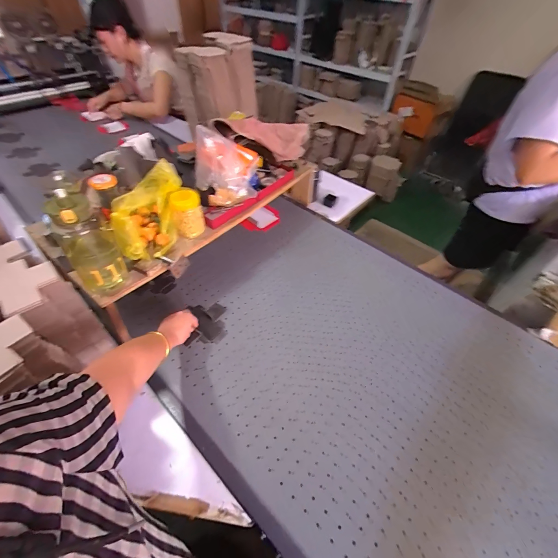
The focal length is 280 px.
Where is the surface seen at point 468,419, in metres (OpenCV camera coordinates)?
(0.444, 0.328, 0.648)

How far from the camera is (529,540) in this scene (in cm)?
51.2

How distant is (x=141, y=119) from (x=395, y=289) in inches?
94.50

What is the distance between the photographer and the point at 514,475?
0.58 metres

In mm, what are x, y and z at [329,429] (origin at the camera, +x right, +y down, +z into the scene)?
(113, 339, 622)

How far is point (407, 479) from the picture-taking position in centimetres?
56.6

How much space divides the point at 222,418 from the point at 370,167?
104.39 inches

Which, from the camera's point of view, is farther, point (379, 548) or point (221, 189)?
point (221, 189)

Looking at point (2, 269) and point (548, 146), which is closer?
point (2, 269)

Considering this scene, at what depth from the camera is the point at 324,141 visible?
2.49 metres

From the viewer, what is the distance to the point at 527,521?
20.84 inches

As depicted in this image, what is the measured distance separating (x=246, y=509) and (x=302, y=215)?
3.215 feet

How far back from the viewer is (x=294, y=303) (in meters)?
0.84

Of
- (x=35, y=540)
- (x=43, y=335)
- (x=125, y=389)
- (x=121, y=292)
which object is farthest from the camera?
(x=121, y=292)

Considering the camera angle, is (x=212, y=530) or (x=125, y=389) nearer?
(x=125, y=389)

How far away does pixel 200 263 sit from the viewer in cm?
96.1

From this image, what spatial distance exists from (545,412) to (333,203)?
932 mm

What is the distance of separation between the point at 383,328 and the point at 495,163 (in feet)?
2.53

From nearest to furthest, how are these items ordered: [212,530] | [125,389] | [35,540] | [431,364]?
[35,540] < [125,389] < [431,364] < [212,530]

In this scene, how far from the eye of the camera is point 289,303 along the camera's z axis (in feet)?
2.77

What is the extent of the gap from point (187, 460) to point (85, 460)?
1.356ft

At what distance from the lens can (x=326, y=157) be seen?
100.56 inches

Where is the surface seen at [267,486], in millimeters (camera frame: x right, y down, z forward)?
(-23, 410, 546)
